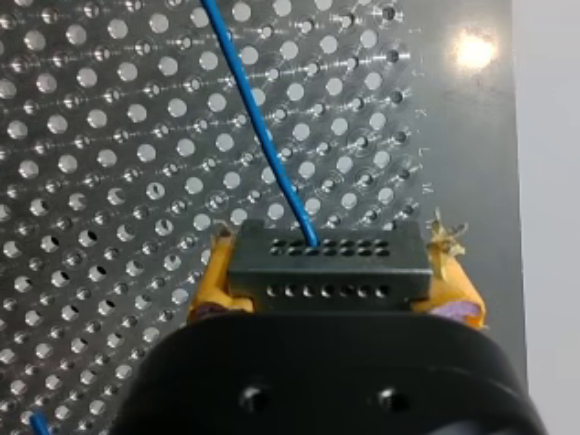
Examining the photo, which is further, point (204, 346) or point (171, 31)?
point (171, 31)

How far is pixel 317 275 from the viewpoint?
0.408ft

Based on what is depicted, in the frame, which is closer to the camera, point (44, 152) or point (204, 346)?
point (204, 346)

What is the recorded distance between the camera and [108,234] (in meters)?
0.305

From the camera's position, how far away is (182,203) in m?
0.305

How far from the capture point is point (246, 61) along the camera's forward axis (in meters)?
0.286

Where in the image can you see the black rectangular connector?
(326,260)

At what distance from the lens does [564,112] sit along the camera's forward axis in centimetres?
32.1

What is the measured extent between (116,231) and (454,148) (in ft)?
0.635

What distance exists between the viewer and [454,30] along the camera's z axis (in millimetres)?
298

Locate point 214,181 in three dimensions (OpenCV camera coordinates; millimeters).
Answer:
(-40, -19, 301)

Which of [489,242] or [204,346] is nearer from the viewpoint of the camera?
[204,346]

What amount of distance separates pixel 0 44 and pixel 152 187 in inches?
3.83

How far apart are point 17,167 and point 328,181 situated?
161 millimetres

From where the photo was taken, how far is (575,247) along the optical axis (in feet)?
1.113

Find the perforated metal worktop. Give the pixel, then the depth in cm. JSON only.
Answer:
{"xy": [79, 181], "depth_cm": 29.8}

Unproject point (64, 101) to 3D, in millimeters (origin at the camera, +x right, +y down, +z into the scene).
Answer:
(-112, -58, 289)

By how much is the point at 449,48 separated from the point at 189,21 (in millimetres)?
138

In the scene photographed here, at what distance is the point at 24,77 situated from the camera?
28.6 centimetres

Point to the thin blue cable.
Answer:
[253, 108]
